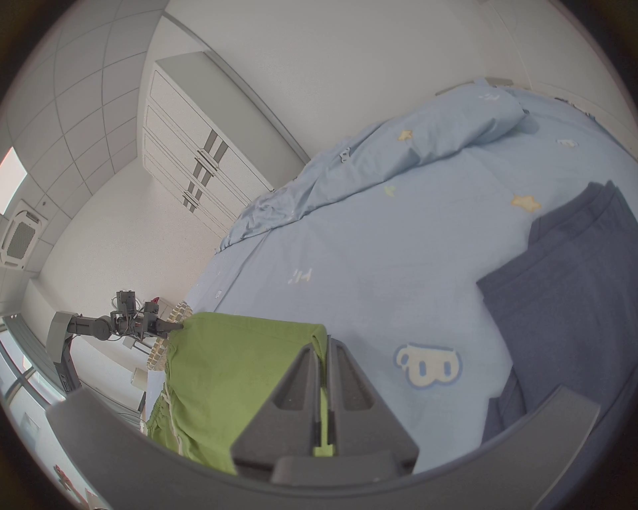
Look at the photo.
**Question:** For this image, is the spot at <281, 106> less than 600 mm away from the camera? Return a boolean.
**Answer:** False

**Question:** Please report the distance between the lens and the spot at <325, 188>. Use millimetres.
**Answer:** 436 mm

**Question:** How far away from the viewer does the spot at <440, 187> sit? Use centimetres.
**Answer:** 22.1 cm

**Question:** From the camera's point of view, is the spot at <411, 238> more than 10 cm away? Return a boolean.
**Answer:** True

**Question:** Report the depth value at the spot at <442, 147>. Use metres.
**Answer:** 0.249 m

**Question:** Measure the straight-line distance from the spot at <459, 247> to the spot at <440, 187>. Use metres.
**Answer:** 0.126 m

